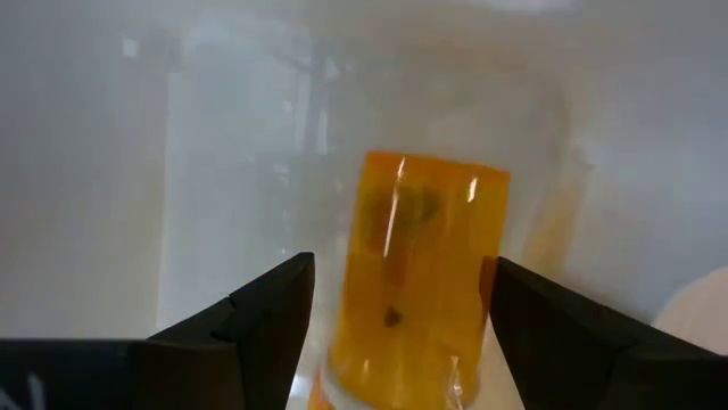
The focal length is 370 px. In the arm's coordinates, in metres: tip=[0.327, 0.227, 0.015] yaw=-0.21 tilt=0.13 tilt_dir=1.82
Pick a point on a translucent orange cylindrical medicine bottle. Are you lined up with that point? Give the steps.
Translucent orange cylindrical medicine bottle: at (415, 284)
Spot straight below the gripper: (401, 272)
Gap right in the image ≈ 0.004 m
Gap up in the image ≈ 0.000 m
Image right, in the arm's axes = (cos(yaw), sin(yaw)) = (cos(-0.21), sin(-0.21)) = (0.978, -0.208)
Image up, in the arm's axes = (-sin(yaw), cos(yaw)) = (0.208, 0.978)
Move = gap right × image right + gap up × image up = 0.004 × (0.978, -0.208) + 0.000 × (0.208, 0.978) = (0.004, -0.001) m
New position = tip + move = (0.327, 0.227) + (0.004, -0.001) = (0.331, 0.226) m
Distance to move = √(0.004² + (-0.001)²) = 0.004 m
Lined up (within 0.02 m)? 0.004 < 0.02, so yes
